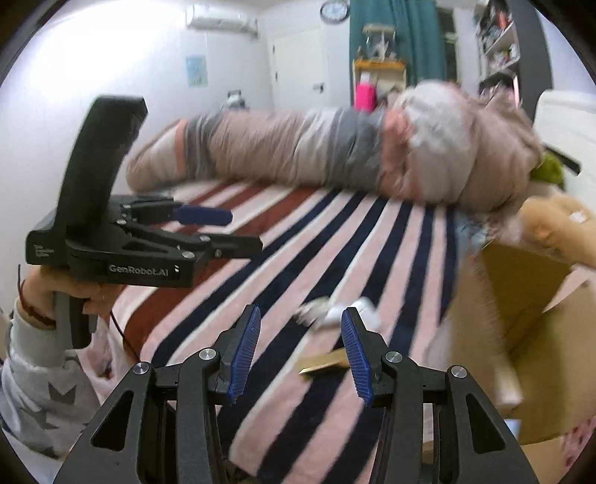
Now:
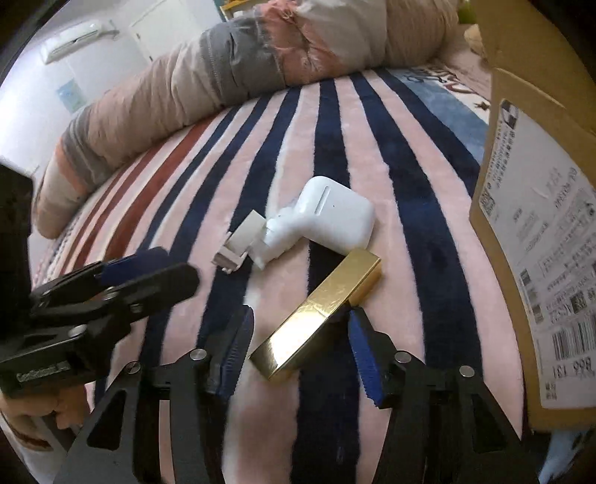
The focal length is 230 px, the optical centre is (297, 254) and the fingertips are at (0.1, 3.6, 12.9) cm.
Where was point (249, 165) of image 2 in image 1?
[329, 263]
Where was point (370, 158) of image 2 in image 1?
[396, 295]
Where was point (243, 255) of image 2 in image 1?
[312, 320]
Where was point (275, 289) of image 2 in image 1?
[318, 341]
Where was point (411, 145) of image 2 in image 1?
[425, 295]
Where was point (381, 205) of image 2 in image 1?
[386, 325]
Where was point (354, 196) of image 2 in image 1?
[376, 314]
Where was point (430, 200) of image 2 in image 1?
[413, 333]
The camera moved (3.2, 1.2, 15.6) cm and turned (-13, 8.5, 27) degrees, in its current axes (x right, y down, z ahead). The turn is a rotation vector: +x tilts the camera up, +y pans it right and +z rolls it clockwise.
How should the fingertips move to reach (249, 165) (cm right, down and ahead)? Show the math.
In image 1: (329, 263)
Lens distortion: too large to triangulate
Depth ≈ 24.4 cm
Right of the camera ≈ -5.4 cm
Down from the camera ≈ -10.2 cm
From the fingertips = (right, down, depth) − fingertips = (-5.4, -10.2, 24.4) − (0.1, 3.6, 12.9) = (-5.5, -13.8, 11.5) cm
Is that point where the fingertips would close? no
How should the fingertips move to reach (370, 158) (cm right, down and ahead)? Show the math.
In image 1: (396, 295)
Lens distortion: too large to triangulate
Depth ≈ 19.2 cm
Right of the camera ≈ 6.7 cm
Down from the camera ≈ -8.8 cm
From the fingertips = (right, down, depth) − fingertips = (6.7, -8.8, 19.2) − (0.1, 3.6, 12.9) = (6.6, -12.4, 6.3) cm
Is that point where the fingertips would close? no
